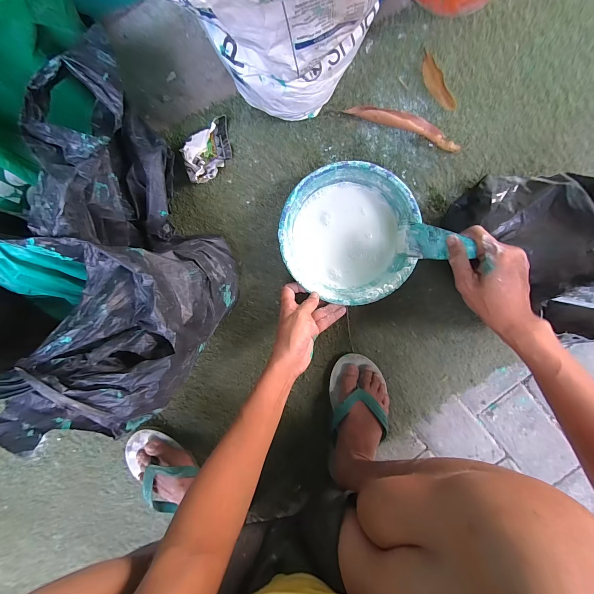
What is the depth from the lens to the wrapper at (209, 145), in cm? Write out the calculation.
Edge pixels: (224, 115), (193, 183)
Real size across the view ≈ 11.2 cm
Size in the image = √((224 - 193)² + (183 - 115)²) = 75 px
Focal length ≈ 290 px
Depth = focal length × real size / size in the image = 290 × 11.2 / 75 = 43.3 cm
